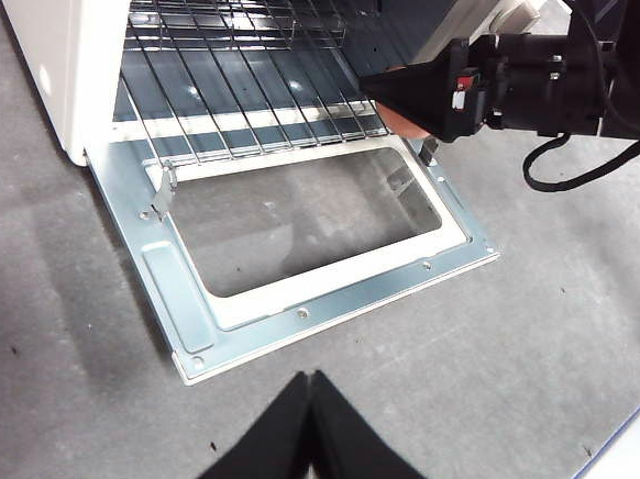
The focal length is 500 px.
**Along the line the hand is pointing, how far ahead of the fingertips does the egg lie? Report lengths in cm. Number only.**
30.7

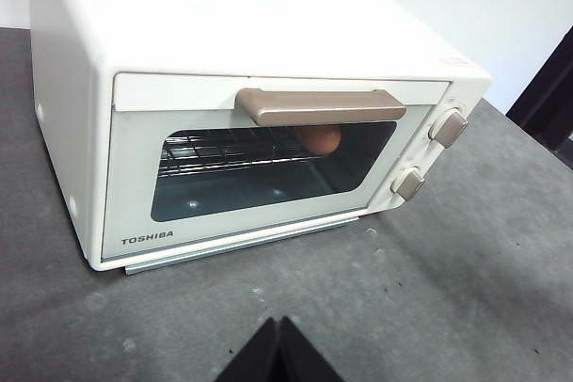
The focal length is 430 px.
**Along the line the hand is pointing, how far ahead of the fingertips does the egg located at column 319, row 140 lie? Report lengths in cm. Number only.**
26.2

